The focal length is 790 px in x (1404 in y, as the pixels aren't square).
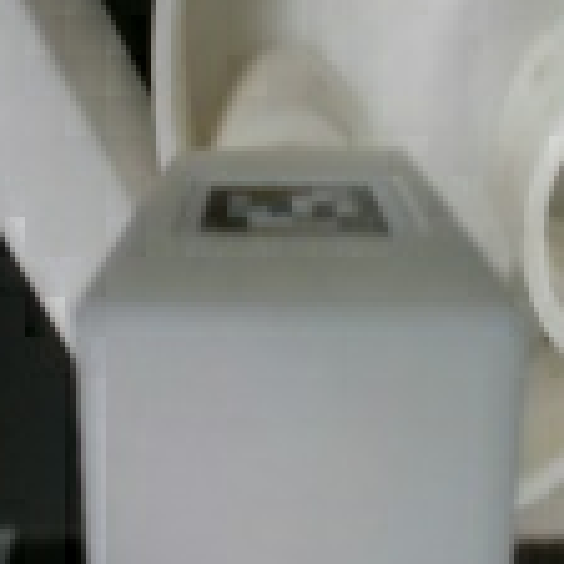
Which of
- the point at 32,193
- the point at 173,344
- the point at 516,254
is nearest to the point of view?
the point at 173,344

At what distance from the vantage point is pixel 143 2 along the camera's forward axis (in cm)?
15.9

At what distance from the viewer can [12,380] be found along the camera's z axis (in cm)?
18.2

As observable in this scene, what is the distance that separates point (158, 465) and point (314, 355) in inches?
0.57

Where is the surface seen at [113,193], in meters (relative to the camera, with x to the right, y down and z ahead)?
(-0.030, -0.009, 0.139)

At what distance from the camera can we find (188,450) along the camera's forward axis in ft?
0.227

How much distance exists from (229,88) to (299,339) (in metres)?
0.092

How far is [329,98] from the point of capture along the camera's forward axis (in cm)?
15.7

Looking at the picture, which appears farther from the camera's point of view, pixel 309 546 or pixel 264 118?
pixel 264 118

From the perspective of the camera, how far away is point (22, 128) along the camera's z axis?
0.439 ft

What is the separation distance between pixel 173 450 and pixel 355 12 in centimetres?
9.6

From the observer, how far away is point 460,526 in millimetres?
72

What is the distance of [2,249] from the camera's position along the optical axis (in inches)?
6.80

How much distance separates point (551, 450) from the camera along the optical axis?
0.547 feet

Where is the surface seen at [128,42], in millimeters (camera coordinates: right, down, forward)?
(-32, -28, 161)

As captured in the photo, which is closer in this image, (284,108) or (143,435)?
(143,435)

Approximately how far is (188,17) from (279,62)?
21 millimetres

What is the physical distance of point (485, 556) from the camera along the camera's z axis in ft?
0.239

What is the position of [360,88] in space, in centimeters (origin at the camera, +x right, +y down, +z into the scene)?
(1.6, -2.2, 15.8)

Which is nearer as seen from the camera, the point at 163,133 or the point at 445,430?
the point at 445,430

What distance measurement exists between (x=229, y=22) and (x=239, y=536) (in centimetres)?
9.1

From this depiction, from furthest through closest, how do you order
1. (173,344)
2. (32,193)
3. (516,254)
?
(516,254) → (32,193) → (173,344)
